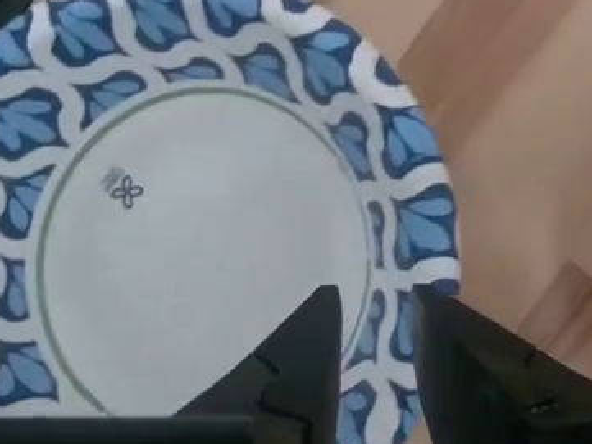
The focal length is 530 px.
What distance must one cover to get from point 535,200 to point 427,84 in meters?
0.057

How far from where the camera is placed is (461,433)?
8.0 cm

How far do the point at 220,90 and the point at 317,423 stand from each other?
5.83 inches

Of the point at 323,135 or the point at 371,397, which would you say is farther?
the point at 323,135

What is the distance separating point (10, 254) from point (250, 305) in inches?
3.54

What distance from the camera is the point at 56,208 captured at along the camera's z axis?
0.208 m

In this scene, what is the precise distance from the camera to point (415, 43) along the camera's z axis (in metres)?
0.192

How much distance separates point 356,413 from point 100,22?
0.146 m

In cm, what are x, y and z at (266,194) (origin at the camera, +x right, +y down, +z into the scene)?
(-1.0, -1.0, 19.5)

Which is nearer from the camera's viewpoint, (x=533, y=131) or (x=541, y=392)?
(x=541, y=392)

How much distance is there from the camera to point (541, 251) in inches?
7.08

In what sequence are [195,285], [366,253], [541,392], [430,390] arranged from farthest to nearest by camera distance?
1. [195,285]
2. [366,253]
3. [430,390]
4. [541,392]

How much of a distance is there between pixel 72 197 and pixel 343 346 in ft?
0.388

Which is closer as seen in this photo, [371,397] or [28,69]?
[371,397]

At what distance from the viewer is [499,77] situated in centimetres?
18.6

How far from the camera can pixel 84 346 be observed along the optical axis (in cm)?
20.1

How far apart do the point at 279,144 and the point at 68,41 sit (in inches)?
3.06

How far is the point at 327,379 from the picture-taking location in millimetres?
78

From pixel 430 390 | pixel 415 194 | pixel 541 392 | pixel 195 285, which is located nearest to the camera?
pixel 541 392

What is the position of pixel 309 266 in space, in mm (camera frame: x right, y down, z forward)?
(5, 16, 189)

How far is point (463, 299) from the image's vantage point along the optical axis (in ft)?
0.604

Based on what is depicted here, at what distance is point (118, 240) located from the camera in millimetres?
207

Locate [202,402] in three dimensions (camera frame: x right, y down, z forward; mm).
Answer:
(-11, 21, 62)
